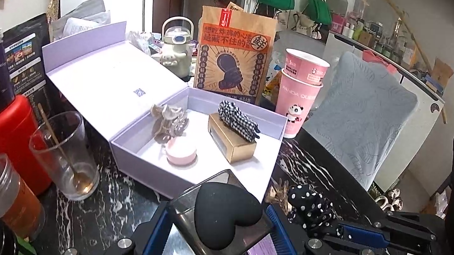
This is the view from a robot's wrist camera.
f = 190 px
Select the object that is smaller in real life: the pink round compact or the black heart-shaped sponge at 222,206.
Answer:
black heart-shaped sponge
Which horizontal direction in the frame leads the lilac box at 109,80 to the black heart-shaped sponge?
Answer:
right
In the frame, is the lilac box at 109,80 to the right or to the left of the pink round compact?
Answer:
left
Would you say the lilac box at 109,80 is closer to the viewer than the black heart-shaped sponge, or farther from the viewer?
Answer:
farther
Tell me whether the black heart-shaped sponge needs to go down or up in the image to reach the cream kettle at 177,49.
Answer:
up
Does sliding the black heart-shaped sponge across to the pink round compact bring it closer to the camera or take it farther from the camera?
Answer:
farther
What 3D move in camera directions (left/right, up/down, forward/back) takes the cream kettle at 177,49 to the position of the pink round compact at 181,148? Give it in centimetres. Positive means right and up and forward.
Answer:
5.7, -29.3, -18.3
